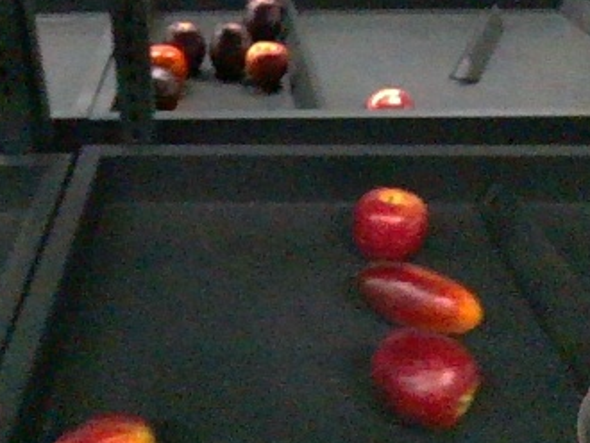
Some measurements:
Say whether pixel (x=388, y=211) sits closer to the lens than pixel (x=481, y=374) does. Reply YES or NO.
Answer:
NO
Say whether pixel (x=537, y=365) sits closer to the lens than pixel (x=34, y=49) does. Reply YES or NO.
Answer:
YES
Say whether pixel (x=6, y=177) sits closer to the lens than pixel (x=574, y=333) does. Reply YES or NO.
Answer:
NO
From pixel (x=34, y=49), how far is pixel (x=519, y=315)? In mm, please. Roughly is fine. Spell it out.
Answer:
six hundred thirty-eight millimetres
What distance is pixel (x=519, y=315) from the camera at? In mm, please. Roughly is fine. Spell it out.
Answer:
seven hundred sixty-six millimetres
